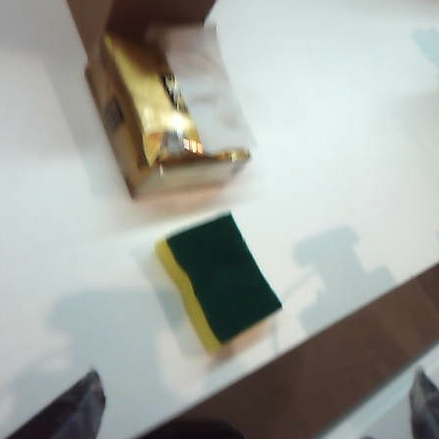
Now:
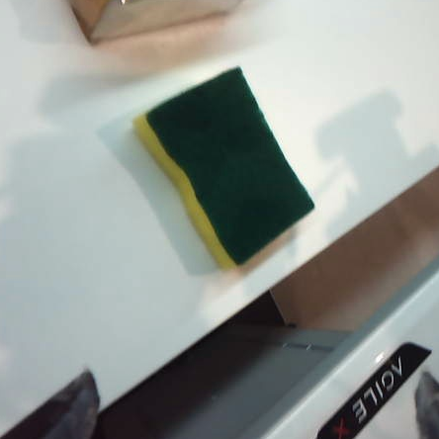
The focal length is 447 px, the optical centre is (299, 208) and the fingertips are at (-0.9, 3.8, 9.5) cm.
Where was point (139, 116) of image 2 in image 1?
[160, 240]
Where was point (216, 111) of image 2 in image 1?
[213, 238]
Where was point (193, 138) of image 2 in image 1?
[195, 254]
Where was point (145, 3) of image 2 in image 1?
[173, 173]
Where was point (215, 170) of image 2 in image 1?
[209, 275]
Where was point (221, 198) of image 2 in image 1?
[212, 294]
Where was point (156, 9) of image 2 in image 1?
[178, 177]
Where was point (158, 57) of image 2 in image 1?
[176, 208]
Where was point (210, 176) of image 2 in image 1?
[205, 279]
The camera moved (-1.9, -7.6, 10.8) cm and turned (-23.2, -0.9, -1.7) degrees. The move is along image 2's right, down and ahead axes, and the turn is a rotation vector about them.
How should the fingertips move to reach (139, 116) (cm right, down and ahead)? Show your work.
Match in image 1: (160, 240)
Lens distortion: small
Corrected for the turn = (160, 240) rotated by (23.2, 0.9, 1.7) degrees = (162, 49)
Disparity in y = 49 - 116 = -67 px
Pixels from centre = 49 - 208 = -159 px
Depth = (focal length · move down - pixels from centre · move ahead) / disparity = (447 · (-7.6) - (-159) · 10.8) / (-67) = (-3397.2 - (-1717.2)) / (-67) = -1680 / (-67) = 25.1 cm
Right of the camera = (x - centre x) · depth / focal length = (139 - 299) · 25.1 / 447 = -9.0 cm
Down from the camera = (y - centre y) · depth / focal length = (116 - 208) · 25.1 / 447 = -5.2 cm
Offset = (right, down, depth) - fingertips = (-9.0, -5.2, 25.1) - (-0.9, 3.8, 9.5) = (-8.1, -9.0, 15.6) cm
Is that point where the fingertips would close? no
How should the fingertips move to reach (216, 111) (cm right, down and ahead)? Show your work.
Match in image 1: (213, 238)
Lens distortion: small
Corrected for the turn = (213, 238) rotated by (23.2, 0.9, 1.7) degrees = (217, 48)
Disparity in y = 48 - 111 = -63 px
Pixels from centre = 48 - 208 = -160 px
Depth = (focal length · move down - pixels from centre · move ahead) / disparity = (447 · (-7.6) - (-160) · 10.8) / (-63) = (-3397.2 - (-1728)) / (-63) = -1669.2 / (-63) = 26.5 cm
Right of the camera = (x - centre x) · depth / focal length = (216 - 299) · 26.5 / 447 = -4.9 cm
Down from the camera = (y - centre y) · depth / focal length = (111 - 208) · 26.5 / 447 = -5.8 cm
Offset = (right, down, depth) - fingertips = (-4.9, -5.8, 26.5) - (-0.9, 3.8, 9.5) = (-4.0, -9.6, 17.0) cm
Is that point where the fingertips would close? no
